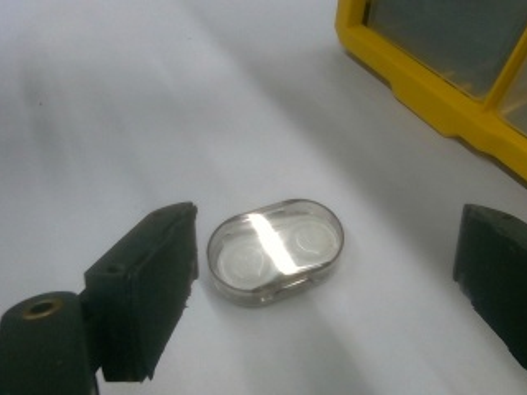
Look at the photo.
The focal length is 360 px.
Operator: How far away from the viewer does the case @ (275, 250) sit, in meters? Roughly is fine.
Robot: 0.16 meters
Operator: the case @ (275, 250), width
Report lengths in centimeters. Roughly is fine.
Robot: 4 centimeters
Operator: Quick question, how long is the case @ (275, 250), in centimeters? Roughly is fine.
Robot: 6 centimeters
